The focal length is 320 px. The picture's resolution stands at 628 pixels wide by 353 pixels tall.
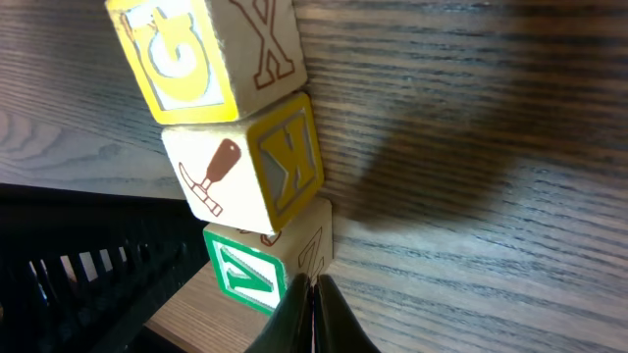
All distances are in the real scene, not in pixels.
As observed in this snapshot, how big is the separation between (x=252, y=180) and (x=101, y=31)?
0.328 feet

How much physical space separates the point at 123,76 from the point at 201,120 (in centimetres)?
8.1

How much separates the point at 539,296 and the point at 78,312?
0.135 m

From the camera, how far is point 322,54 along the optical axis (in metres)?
0.084

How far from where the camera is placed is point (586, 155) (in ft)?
0.219

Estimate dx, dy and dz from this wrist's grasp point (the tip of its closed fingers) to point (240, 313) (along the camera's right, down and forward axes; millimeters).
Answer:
(-41, 45, 89)

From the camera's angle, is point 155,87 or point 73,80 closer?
point 155,87

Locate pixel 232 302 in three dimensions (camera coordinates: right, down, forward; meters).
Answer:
(-0.046, 0.073, 0.182)

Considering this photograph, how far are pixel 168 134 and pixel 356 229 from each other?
6.6cm

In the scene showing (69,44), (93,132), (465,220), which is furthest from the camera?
(93,132)

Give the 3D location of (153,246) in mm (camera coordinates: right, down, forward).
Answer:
(-53, 24, 105)

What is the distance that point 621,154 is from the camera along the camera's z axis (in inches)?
2.51

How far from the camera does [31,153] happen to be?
22.0 centimetres

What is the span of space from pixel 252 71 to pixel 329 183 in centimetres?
4.7

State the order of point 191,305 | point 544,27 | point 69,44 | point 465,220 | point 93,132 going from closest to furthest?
point 544,27 → point 465,220 → point 69,44 → point 93,132 → point 191,305

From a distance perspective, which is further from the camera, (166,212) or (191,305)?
(191,305)

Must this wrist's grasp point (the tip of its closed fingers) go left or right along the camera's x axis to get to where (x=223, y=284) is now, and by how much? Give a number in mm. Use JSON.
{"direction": "left", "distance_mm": 30}

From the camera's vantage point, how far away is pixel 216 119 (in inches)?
2.79

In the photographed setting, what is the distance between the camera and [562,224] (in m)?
0.075

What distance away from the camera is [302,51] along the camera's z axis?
8.6 cm

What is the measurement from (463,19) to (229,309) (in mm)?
185

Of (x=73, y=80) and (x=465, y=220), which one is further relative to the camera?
(x=73, y=80)

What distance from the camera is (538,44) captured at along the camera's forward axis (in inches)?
2.42

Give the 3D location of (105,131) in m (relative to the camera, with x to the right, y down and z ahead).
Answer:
(-0.103, -0.022, 0.157)

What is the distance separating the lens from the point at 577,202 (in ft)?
0.235

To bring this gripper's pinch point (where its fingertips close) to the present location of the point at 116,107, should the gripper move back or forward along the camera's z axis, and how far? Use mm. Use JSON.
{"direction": "forward", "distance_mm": 47}

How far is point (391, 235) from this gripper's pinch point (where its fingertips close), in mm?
31
